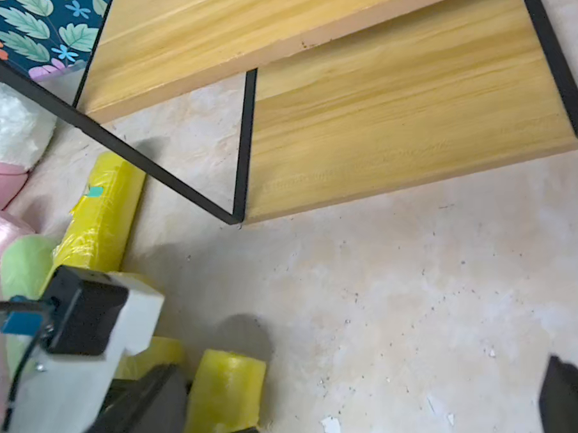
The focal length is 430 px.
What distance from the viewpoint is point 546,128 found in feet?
0.923

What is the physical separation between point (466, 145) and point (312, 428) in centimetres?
21.4

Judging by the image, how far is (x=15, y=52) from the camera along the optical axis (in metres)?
0.704

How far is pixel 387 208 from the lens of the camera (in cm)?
33.6

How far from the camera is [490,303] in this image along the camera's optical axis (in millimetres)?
278

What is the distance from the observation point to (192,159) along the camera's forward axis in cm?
47.1

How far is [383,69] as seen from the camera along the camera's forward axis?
14.58 inches

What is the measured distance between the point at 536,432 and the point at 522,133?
0.579ft

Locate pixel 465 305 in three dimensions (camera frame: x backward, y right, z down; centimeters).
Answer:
(-28.6, 12.0, 5.5)

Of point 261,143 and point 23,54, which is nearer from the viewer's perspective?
point 261,143

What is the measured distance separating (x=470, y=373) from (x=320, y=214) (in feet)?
0.516

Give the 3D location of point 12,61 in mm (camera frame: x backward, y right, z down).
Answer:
(-723, -432, -236)

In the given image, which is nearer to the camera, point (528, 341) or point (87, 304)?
point (87, 304)

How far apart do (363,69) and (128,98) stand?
0.720ft

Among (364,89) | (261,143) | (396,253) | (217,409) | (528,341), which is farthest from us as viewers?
(261,143)

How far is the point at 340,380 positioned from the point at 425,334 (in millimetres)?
66

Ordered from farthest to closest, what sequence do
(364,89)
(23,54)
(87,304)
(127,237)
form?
(23,54) > (127,237) > (364,89) > (87,304)

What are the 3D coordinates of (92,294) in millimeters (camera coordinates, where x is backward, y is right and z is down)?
(-213, -85, 30)

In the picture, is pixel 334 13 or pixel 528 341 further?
pixel 528 341

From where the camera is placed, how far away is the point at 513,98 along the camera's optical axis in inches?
11.83

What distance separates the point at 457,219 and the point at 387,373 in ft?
0.362

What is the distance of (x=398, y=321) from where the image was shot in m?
0.305

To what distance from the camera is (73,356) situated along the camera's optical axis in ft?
0.702
